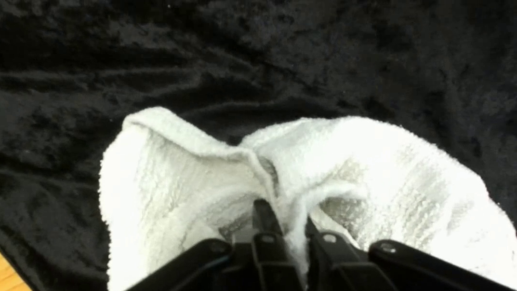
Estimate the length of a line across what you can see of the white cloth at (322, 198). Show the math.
Physical size ≈ 17.3 cm
Edges: (100, 204), (488, 195)
Size in the image = √((488 − 100)² + (204 − 195)²) = 388 px
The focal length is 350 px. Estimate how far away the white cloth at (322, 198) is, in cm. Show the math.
Depth = focal length × physical size ÷ size in the image = 350 × 17.3 ÷ 388 = 15.6 cm
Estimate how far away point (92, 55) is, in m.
0.18
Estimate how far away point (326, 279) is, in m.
0.11
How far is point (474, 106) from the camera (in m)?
0.18
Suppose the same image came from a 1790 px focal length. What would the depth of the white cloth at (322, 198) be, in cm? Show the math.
Depth = focal length × physical size ÷ size in the image = 1790 × 17.3 ÷ 388 = 79.8 cm
